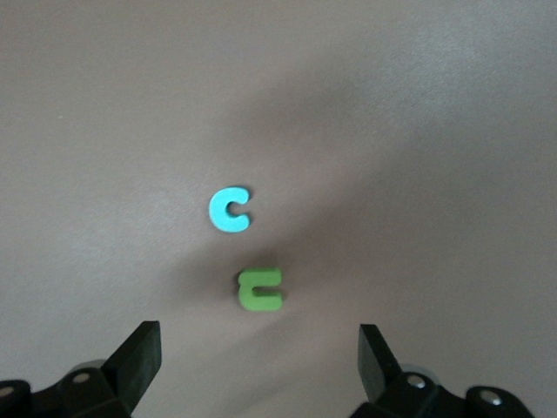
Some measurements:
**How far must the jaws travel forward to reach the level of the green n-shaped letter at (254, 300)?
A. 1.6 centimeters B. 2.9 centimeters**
B

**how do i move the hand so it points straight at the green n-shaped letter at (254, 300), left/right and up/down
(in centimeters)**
Left 0.5 centimeters and up 1.0 centimeters

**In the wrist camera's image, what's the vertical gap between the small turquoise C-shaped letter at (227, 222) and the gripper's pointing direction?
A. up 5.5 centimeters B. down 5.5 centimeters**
A

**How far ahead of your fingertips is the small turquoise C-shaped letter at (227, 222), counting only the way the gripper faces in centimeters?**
2.7 centimeters

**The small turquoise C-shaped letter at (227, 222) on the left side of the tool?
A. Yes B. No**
A

